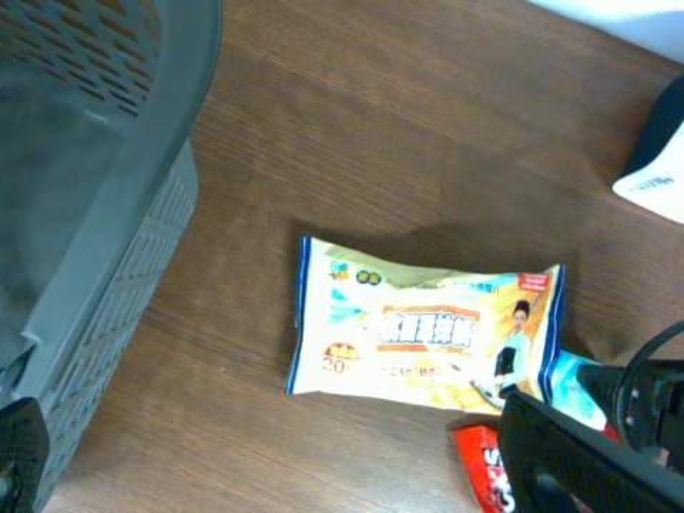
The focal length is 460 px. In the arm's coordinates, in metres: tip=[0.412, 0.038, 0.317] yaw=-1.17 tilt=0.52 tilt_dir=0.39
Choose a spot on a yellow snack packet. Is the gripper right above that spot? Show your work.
Yellow snack packet: at (422, 335)
Going straight down, the gripper lands at: (274, 317)
Offset right in the image: about 0.125 m
Offset up in the image: about -0.013 m
Image right, in the arm's axes = (cos(yaw), sin(yaw)) = (cos(-1.17), sin(-1.17)) = (0.390, -0.921)
Image up, in the arm's axes = (-sin(yaw), cos(yaw)) = (0.921, 0.390)
Move = offset right * image right + offset up * image up = 0.125 * (0.390, -0.921) + (-0.013) * (0.921, 0.390) = (0.037, -0.120) m
Goal = tip + move = (0.412, 0.038) + (0.037, -0.120) = (0.449, -0.082) m
Length of the move = sqrt(0.037^2 + (-0.120)^2) = 0.126 m
Lined up (within 0.02 m)? 0.126 >= 0.02, so no
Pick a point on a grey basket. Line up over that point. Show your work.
Grey basket: at (4, 221)
Going straight down, the gripper lands at: (274, 317)
Offset right in the image: about -0.235 m
Offset up in the image: about 0.083 m
Image right, in the arm's axes = (cos(yaw), sin(yaw)) = (cos(-1.17), sin(-1.17)) = (0.390, -0.921)
Image up, in the arm's axes = (-sin(yaw), cos(yaw)) = (0.921, 0.390)
Move = offset right * image right + offset up * image up = -0.235 * (0.390, -0.921) + 0.083 * (0.921, 0.390) = (-0.015, 0.249) m
Goal = tip + move = (0.412, 0.038) + (-0.015, 0.249) = (0.397, 0.287) m
Length of the move = sqrt((-0.015)^2 + 0.249^2) = 0.249 m
Already lined up (within 0.02 m)? 0.249 >= 0.02, so no
